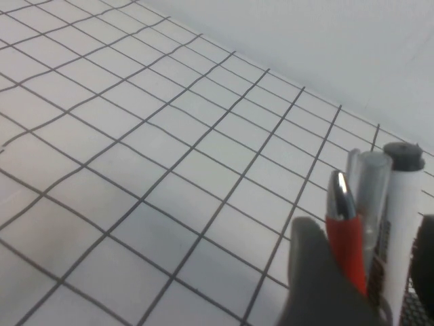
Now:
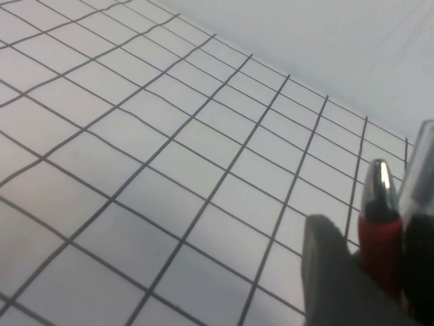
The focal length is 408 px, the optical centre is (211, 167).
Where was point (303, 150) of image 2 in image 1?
[314, 156]
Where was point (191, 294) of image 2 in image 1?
[208, 279]
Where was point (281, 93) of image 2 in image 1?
[295, 104]
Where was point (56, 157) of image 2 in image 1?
[95, 164]
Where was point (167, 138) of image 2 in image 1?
[189, 147]
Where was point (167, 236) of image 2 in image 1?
[188, 231]
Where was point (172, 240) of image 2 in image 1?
[192, 234]
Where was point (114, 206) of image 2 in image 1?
[143, 205]
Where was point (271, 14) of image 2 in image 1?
[285, 32]
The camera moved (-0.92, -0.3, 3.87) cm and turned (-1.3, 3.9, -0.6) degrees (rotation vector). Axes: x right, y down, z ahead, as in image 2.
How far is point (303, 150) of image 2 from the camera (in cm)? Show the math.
Same point in image 1: (314, 156)
Lens distortion: small
Without the rotation = (314, 156) rotated by (1.3, -3.9, 0.6) degrees = (285, 148)
Shift in x = 285 − 303 = -18 px
Pixels from centre = 285 − 211 = 74 px
Depth = (focal length × move right − pixels from centre × move ahead) ÷ shift = (408 × (-0.92) − 74 × 3.87) ÷ (-18) = (-375.36 − 286.38) ÷ (-18) = -661.74 ÷ (-18) = 36.8 cm
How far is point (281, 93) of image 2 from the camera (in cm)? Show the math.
Same point in image 1: (295, 104)
Lens distortion: small
Without the rotation = (295, 104) rotated by (1.3, -3.9, 0.6) degrees = (267, 96)
Shift in x = 267 − 281 = -14 px
Pixels from centre = 267 − 211 = 56 px
Depth = (focal length × move right − pixels from centre × move ahead) ÷ shift = (408 × (-0.92) − 56 × 3.87) ÷ (-14) = (-375.36 − 216.72) ÷ (-14) = -592.08 ÷ (-14) = 42.3 cm
